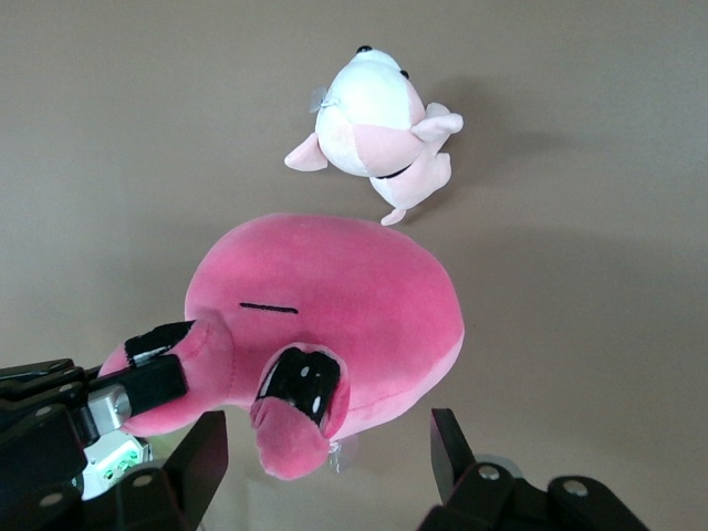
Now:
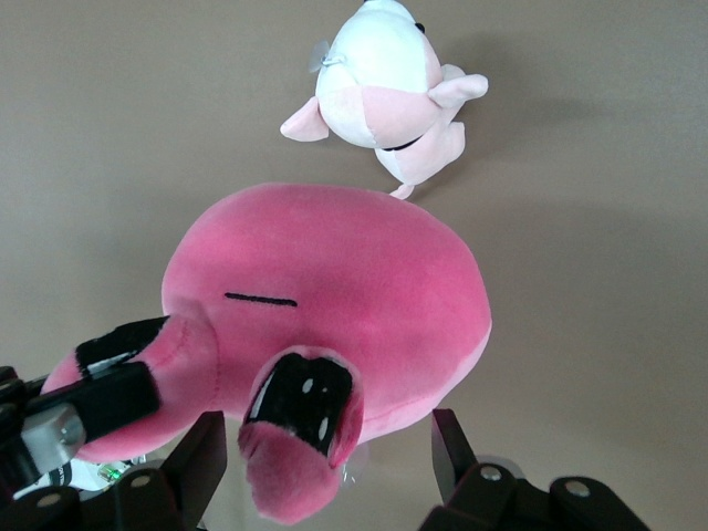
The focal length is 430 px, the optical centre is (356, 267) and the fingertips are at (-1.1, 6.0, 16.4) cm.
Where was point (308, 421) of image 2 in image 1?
[304, 397]
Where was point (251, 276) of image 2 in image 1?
[261, 289]
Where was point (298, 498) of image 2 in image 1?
[296, 454]
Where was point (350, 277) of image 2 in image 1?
[341, 290]
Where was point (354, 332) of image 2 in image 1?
[343, 334]
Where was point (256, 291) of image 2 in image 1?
[265, 301]
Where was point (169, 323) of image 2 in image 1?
[196, 325]
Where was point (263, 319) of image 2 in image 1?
[271, 323]
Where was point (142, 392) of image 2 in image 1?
[173, 379]
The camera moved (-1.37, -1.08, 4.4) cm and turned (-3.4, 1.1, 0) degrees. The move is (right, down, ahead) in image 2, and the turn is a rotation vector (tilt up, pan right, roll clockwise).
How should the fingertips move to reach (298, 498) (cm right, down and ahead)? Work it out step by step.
Same point in image 1: (296, 454)
Lens distortion: small
Without the rotation = (296, 454) rotated by (3.4, -1.1, 0) degrees = (289, 425)
Disparity in y = 425 − 498 = -73 px
Pixels from centre = 425 − 267 = 158 px
Depth = (focal length × move down − pixels from centre × move ahead) / disparity = (430 × (-1.08) − 158 × 4.4) / (-73) = (-464.4 − 695.2) / (-73) = -1159.6 / (-73) = 15.9 cm
Right of the camera = (x − centre x) × depth / focal length = (298 − 356) × 15.9 / 430 = -2.1 cm
Down from the camera = (y − centre y) × depth / focal length = (498 − 267) × 15.9 / 430 = 8.5 cm
Offset = (right, down, depth) − fingertips = (-2.1, 8.5, 15.9) − (-1.1, 6.0, 16.4) = (-1.0, 2.5, -0.5) cm
Between the fingers? no
